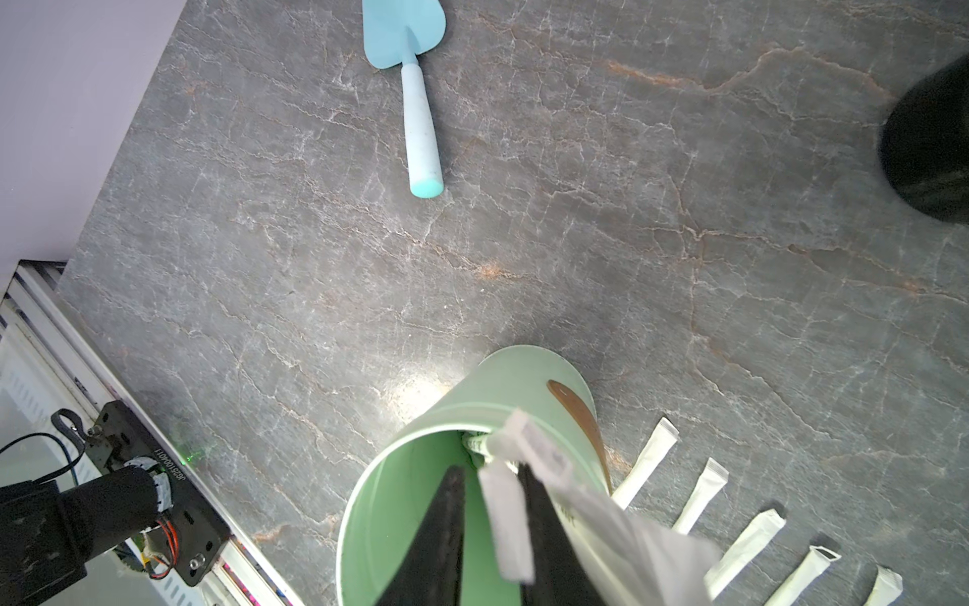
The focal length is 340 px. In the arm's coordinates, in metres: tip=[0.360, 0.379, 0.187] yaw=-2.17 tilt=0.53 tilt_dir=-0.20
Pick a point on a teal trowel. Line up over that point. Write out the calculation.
Teal trowel: pixel (401, 23)
Spot straight below the gripper: (538, 369)
Offset right in the image ≈ -0.111 m
Offset up in the image ≈ 0.260 m
Image right, in the arm's axes = (cos(yaw), sin(yaw)) = (cos(-2.17), sin(-2.17)) = (-0.564, -0.826)
Image up, in the arm's axes = (-sin(yaw), cos(yaw)) = (0.826, -0.564)
Move = offset right × image right + offset up × image up = -0.111 × (-0.564, -0.826) + 0.260 × (0.826, -0.564) = (0.277, -0.055) m
Target = tip + move = (0.360, 0.379) + (0.277, -0.055) = (0.637, 0.324) m
Distance to move = √(0.277² + (-0.055)²) = 0.282 m
Already lined up (within 0.02 m)? 0.282 ≥ 0.02, so no
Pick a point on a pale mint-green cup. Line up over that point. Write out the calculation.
Pale mint-green cup: pixel (391, 518)
Spot straight below the gripper: (538, 369)
Offset right in the image ≈ -0.057 m
Offset up in the image ≈ -0.045 m
Image right, in the arm's axes = (cos(yaw), sin(yaw)) = (cos(-2.17), sin(-2.17)) = (-0.564, -0.826)
Image up, in the arm's axes = (-sin(yaw), cos(yaw)) = (0.826, -0.564)
Move = offset right × image right + offset up × image up = -0.057 × (-0.564, -0.826) + (-0.045) × (0.826, -0.564) = (-0.005, 0.072) m
Target = tip + move = (0.360, 0.379) + (-0.005, 0.072) = (0.355, 0.451) m
Distance to move = √((-0.005)² + 0.072²) = 0.072 m
Already lined up (within 0.02 m)? 0.072 ≥ 0.02, so no
